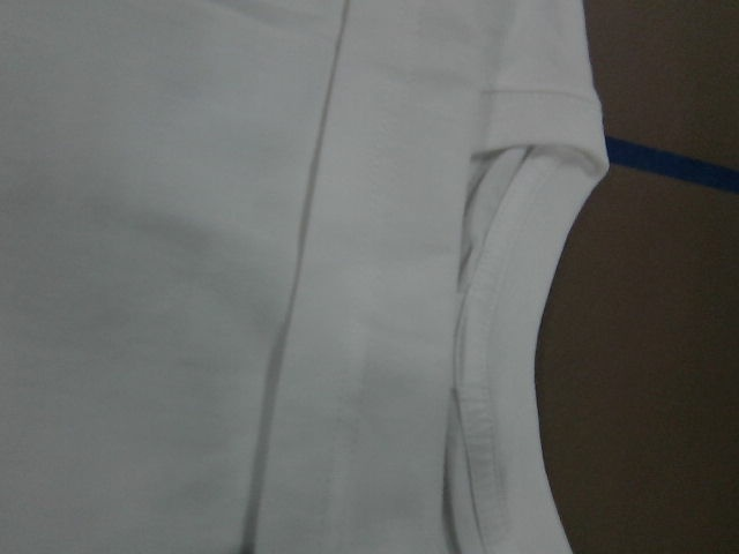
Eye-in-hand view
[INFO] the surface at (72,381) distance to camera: 13.1 cm
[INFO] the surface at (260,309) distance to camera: 14.7 cm
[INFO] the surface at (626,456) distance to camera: 18.1 cm
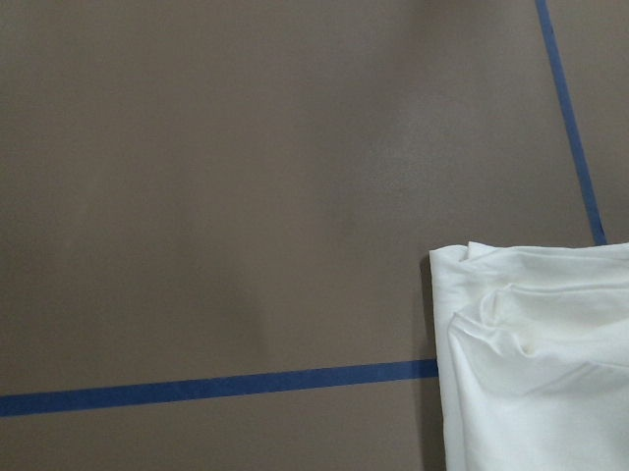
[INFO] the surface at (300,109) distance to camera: 29.7 cm
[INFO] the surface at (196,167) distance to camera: 27.6 cm
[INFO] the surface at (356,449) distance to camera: 24.5 cm
